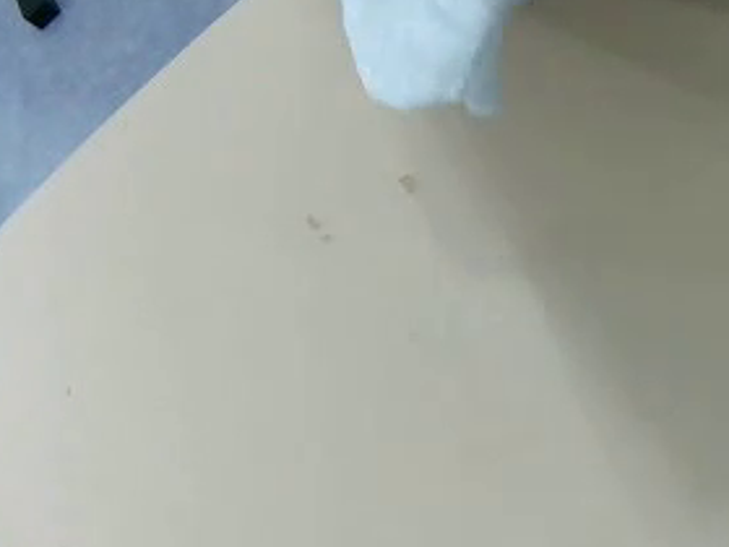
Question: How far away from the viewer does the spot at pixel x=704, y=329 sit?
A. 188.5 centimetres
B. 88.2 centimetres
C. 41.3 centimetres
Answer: C

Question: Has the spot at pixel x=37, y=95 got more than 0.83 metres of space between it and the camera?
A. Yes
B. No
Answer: A

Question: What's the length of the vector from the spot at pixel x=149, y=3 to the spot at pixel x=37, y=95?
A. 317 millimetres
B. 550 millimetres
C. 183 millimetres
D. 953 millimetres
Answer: A

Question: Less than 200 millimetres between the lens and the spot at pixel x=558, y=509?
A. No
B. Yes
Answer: A

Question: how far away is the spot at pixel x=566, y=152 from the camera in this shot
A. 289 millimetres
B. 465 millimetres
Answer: B

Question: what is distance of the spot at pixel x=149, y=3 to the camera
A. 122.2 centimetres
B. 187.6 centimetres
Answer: B

